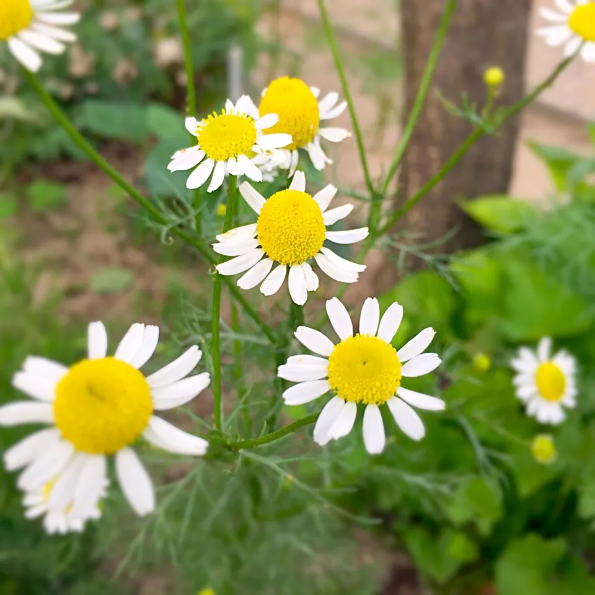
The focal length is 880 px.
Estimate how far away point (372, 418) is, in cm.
9.4
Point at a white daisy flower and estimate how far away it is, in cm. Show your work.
Position in the image: (362, 374)
Opposite edges: (280, 365), (444, 401)
Size in the image = sqrt((444 - 280)^2 + (401 - 365)^2) = 168 px
True size: about 1.8 cm
Depth = focal length * true size / size in the image = 880 * 1.8 / 168 = 9.4 cm
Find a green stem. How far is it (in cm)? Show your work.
Position in the image: (143, 200)
Opposite edges: (22, 70), (277, 343)
Size in the image = sqrt((277 - 22)^2 + (343 - 70)^2) = 374 px
True size: about 4.7 cm
Depth = focal length * true size / size in the image = 880 * 4.7 / 374 = 11.1 cm
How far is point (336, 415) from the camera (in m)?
0.092
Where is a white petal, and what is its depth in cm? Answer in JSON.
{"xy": [135, 482], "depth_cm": 8.5}
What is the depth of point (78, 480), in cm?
8.3
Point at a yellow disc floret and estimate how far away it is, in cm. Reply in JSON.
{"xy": [102, 405], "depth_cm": 8.3}
